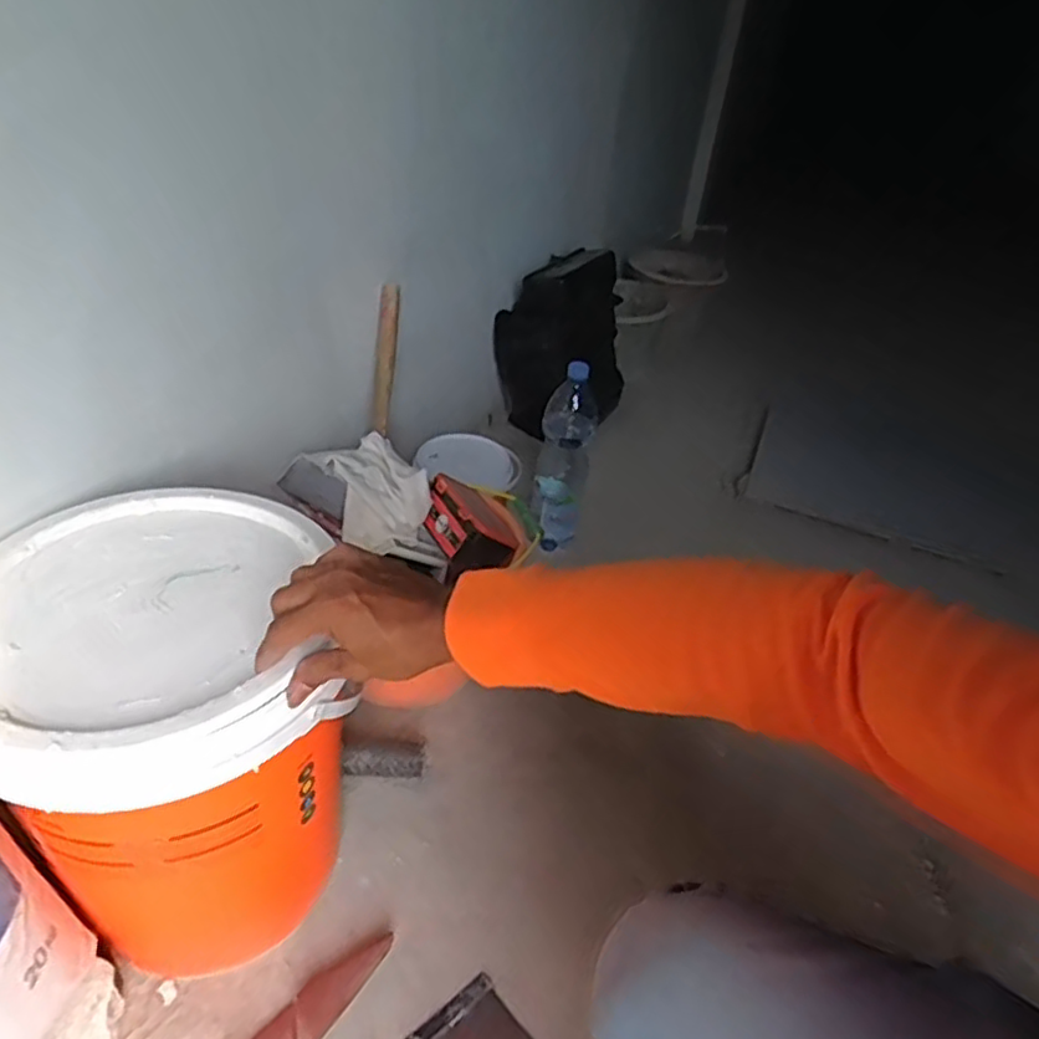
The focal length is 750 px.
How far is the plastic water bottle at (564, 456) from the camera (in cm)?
126.2
